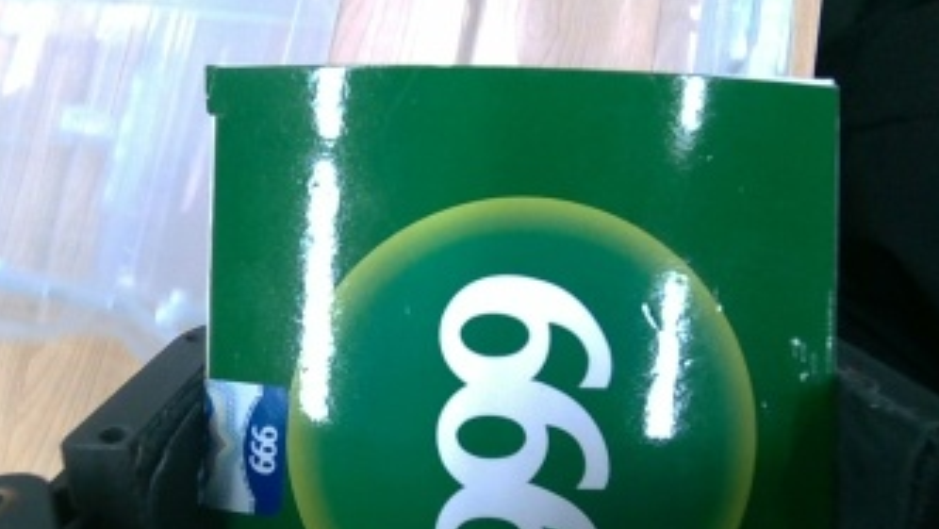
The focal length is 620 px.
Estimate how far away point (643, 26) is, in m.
0.29
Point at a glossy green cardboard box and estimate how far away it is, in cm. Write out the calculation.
Location: (521, 323)
Opposite edges: (209, 358), (832, 362)
Size in the image = sqrt((832 - 209)**2 + (362 - 358)**2) = 623 px
True size ~ 7.4 cm
Distance = focal length * true size / size in the image = 620 * 7.4 / 623 = 7.4 cm
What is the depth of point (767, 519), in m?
0.07
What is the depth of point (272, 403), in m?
0.07
